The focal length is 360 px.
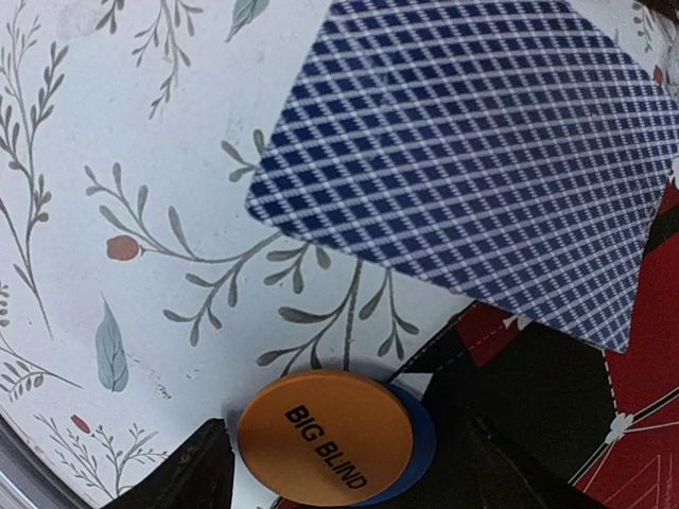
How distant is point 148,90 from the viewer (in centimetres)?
7.8

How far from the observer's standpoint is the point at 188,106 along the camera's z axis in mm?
80

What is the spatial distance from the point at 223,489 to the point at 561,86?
12.2 centimetres

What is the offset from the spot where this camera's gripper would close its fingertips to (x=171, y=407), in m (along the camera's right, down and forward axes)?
(-0.053, -0.006, 0.001)

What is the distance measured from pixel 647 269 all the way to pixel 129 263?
16.3 centimetres

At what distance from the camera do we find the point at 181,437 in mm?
96

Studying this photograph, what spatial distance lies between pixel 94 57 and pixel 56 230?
1.98 inches

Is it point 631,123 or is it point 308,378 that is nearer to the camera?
point 631,123

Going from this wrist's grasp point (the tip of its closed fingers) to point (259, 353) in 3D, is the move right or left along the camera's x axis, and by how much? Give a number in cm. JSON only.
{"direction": "left", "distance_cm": 2.3}

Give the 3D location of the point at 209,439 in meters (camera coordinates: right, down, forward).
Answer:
(-0.033, 0.046, 0.078)

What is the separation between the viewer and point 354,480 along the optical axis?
0.090m

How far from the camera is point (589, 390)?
0.102 meters

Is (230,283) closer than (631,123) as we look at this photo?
No

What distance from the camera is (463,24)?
5.2 cm

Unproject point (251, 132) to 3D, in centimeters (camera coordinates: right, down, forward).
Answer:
(-2.1, -2.9, 8.2)

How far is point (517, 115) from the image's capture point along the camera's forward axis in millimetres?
54

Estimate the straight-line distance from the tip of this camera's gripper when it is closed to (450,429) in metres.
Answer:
0.033

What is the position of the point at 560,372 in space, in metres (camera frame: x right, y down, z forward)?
(0.071, 0.039, 0.098)

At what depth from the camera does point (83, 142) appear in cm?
7.9

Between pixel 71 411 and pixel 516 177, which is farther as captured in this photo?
pixel 71 411

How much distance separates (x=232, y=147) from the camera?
8.2 centimetres

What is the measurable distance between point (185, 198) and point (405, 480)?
0.102 metres

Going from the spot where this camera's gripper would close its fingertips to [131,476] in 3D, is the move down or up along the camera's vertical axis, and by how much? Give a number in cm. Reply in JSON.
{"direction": "down", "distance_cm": 2.9}

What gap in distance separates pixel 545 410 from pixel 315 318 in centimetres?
8.5
